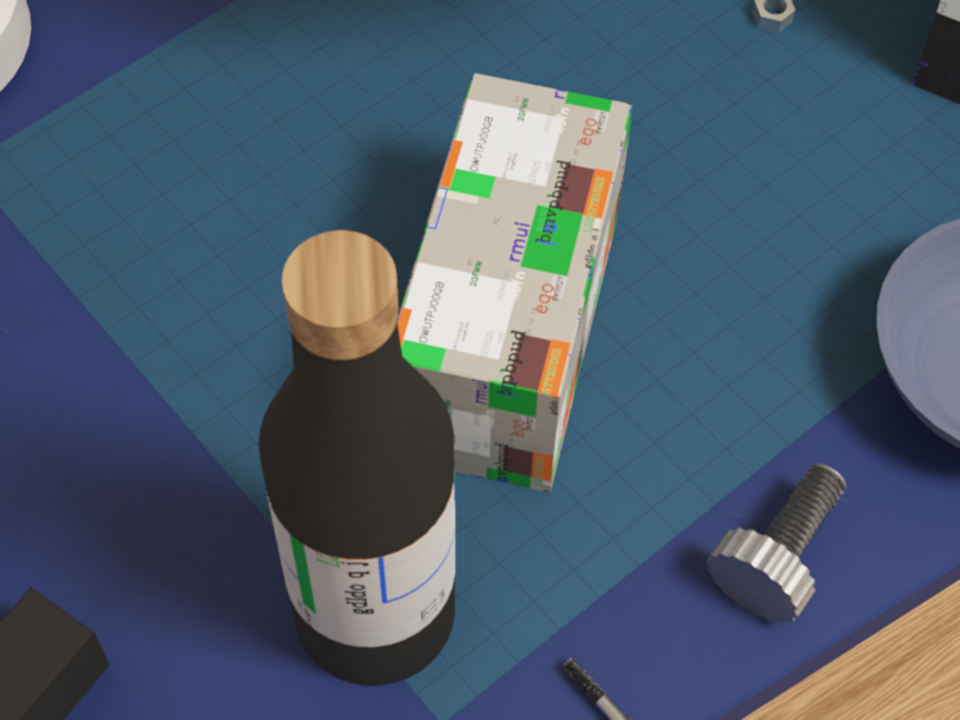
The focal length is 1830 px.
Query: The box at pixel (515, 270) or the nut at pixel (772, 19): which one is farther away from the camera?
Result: the nut
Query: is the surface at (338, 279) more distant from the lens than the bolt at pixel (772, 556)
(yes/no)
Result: no
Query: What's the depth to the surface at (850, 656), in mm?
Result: 1652 mm
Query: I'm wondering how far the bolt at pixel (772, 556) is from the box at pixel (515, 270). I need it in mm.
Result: 138 mm
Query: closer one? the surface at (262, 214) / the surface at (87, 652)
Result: the surface at (87, 652)
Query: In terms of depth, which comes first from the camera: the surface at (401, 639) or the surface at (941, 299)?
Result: the surface at (401, 639)
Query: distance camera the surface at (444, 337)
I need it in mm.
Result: 649 mm
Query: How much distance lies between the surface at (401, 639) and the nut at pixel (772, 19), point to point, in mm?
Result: 344 mm
